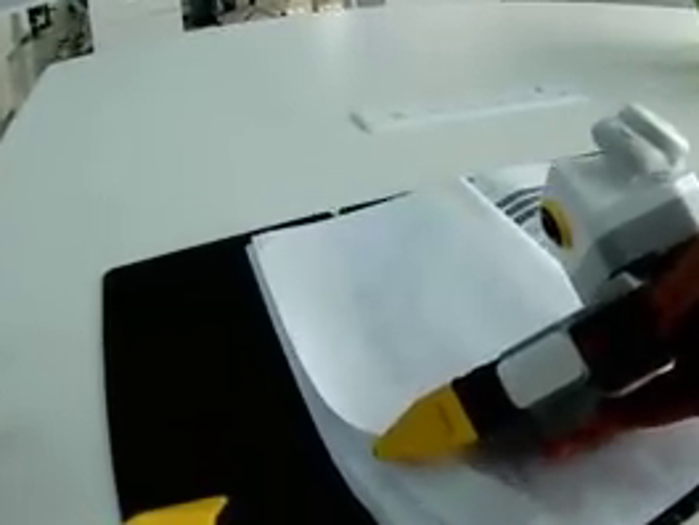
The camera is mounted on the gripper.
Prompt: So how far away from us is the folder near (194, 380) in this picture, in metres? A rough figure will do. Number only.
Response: 0.30

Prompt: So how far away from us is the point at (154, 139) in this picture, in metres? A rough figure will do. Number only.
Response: 0.58

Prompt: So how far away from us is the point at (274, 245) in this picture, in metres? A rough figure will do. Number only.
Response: 0.40

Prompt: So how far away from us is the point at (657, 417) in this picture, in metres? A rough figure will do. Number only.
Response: 0.21

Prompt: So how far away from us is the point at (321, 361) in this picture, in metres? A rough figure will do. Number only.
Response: 0.31

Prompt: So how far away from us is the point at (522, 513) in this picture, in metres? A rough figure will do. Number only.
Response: 0.22

